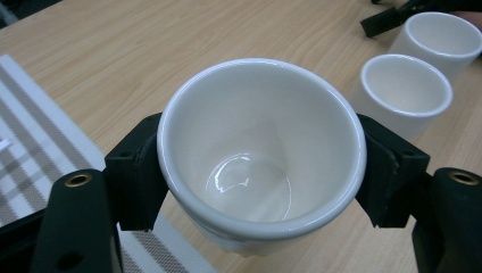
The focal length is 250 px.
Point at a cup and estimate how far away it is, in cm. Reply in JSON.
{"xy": [262, 154], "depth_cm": 13.3}
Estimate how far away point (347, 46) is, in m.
0.312
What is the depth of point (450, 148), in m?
0.232
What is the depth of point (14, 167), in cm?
23.4
